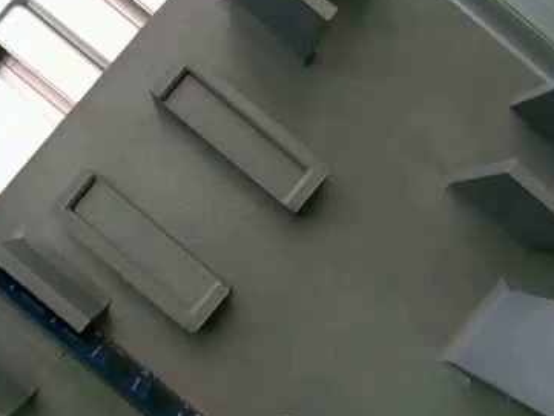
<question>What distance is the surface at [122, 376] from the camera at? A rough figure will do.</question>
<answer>The z-distance from the camera to the surface at [122, 376] is 17 centimeters.</answer>
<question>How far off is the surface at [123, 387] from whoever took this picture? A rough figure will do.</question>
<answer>The depth at the surface at [123, 387] is 16 centimeters.</answer>
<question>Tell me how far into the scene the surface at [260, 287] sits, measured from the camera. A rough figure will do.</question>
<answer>The depth at the surface at [260, 287] is 19 centimeters.</answer>
